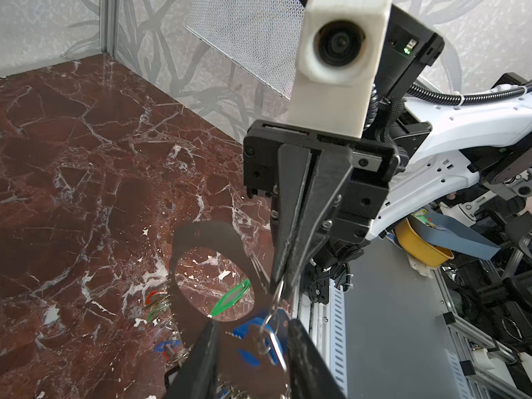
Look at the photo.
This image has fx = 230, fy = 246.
How far forward is the red key located at (152,297), measured from the fingertips along where the gripper points?
[A] 19.3 centimeters
[B] 31.1 centimeters
-> A
For alignment with the red key located at (152,297), what lateral step should the arm take?
[A] left: 15.2 centimeters
[B] right: 15.2 centimeters
-> A
